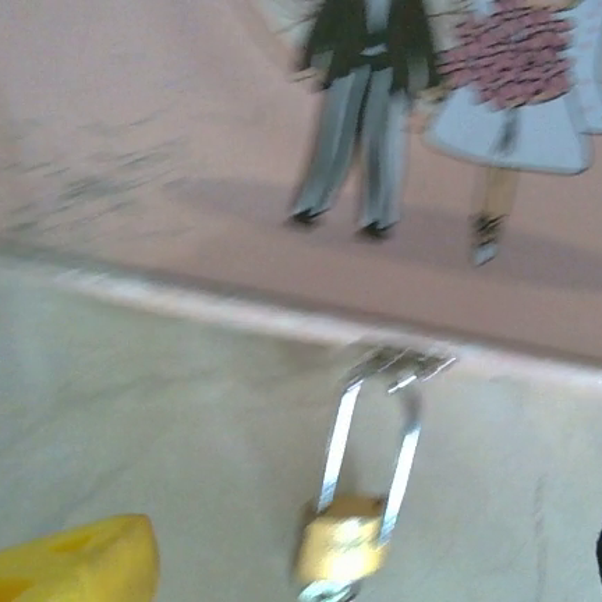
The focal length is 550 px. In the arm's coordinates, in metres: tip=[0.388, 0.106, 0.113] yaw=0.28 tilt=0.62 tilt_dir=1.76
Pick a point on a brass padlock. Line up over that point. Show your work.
Brass padlock: at (347, 528)
Going straight down, the gripper lands at: (360, 483)
Error right in the picture ≈ -0.004 m
Error up in the picture ≈ -0.011 m
Picture right, in the arm's axes = (cos(yaw), sin(yaw)) = (cos(0.28), sin(0.28)) = (0.961, 0.276)
Picture up, in the arm's axes = (-sin(yaw), cos(yaw)) = (-0.276, 0.961)
Move = error right × picture right + error up × picture up = -0.004 × (0.961, 0.276) + (-0.011) × (-0.276, 0.961) = (-0.001, -0.012) m
Goal = tip + move = (0.388, 0.106) + (-0.001, -0.012) = (0.387, 0.094) m
Length of the move = √((-0.001)² + (-0.012)²) = 0.012 m
Lined up to begin with (within 0.02 m)? 0.012 < 0.02, so yes
